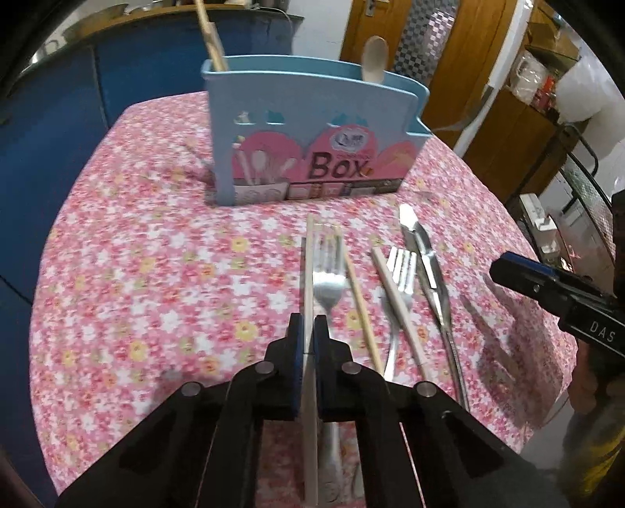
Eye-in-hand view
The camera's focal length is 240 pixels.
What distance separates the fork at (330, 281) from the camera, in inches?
Somewhere near 6.0 in.
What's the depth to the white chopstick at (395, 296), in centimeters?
Roughly 15.5 cm.
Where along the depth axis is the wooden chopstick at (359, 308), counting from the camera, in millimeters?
It's roughly 150 mm from the lens.
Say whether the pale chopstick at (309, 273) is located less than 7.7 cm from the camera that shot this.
nope
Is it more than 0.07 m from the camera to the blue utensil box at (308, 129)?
yep
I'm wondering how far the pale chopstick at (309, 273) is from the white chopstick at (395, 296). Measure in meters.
Somewhere around 0.061 m.
